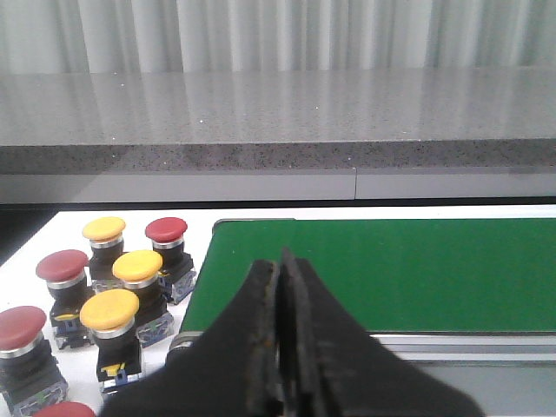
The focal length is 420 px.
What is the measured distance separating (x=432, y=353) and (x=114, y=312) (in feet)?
0.687

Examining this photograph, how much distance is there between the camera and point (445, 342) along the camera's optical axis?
26.8cm

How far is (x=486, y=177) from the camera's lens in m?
0.570

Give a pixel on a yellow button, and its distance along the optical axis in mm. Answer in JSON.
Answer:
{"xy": [109, 309], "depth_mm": 290}

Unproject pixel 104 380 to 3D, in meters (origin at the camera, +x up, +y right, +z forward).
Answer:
(-0.130, -0.118, 0.292)

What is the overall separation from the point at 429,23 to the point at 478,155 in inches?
20.91

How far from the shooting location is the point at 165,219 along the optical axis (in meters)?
0.408

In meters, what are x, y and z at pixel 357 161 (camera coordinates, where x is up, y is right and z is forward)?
(0.037, 0.104, 0.561)

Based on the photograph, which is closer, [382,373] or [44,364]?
[382,373]

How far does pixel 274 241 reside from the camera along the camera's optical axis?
0.376m

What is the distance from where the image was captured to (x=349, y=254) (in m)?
0.354

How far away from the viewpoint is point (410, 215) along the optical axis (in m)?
0.562

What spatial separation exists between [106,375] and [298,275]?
0.248m

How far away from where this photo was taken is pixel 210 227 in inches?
21.59

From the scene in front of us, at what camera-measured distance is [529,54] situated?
3.243ft

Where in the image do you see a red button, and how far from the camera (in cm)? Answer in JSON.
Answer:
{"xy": [165, 229], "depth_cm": 39.0}

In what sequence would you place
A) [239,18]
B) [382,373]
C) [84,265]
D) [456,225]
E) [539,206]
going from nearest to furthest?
1. [382,373]
2. [84,265]
3. [456,225]
4. [539,206]
5. [239,18]

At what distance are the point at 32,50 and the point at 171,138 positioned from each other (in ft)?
2.157

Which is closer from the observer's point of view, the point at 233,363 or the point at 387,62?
the point at 233,363
